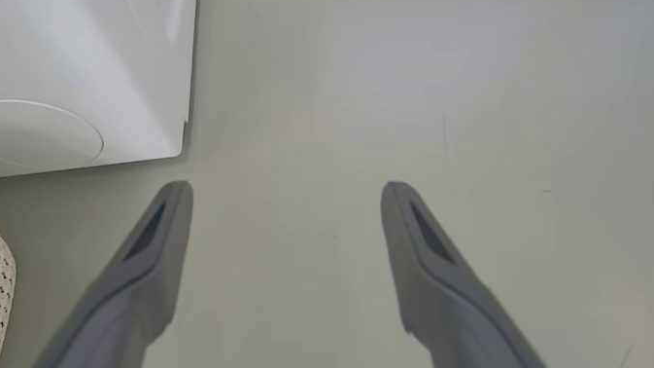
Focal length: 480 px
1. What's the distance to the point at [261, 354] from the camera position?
The scene depth at the point at [261, 354] is 13.9 in.
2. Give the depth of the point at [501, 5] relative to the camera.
From the viewpoint of this photo, the point at [501, 5] is 18.8 in away.
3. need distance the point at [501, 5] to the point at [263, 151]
distance from the point at [501, 5] to the point at [263, 151] is roughly 11.0 in
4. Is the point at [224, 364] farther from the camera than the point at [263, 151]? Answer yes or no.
No.
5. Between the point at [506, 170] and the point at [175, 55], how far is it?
The straight-line distance between the point at [175, 55] and the point at [506, 170] is 11.6 in.
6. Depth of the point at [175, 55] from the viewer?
Along the camera's viewing axis, the point at [175, 55] is 15.9 in out.
